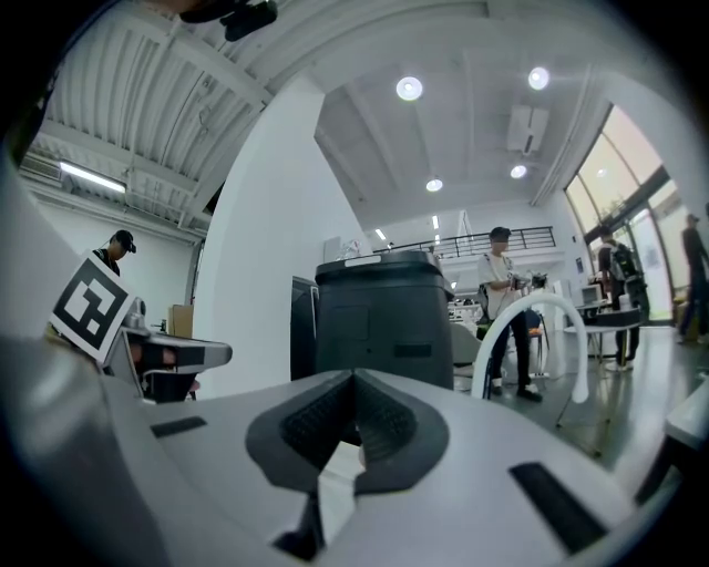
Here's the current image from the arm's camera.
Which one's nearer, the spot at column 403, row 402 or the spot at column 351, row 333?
the spot at column 403, row 402
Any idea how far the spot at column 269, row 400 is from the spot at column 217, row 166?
2.28 metres
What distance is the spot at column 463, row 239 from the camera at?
4.89 metres
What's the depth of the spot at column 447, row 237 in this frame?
5.27 metres
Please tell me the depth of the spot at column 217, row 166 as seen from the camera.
1.24 metres
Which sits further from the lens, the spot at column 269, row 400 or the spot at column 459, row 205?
the spot at column 459, row 205
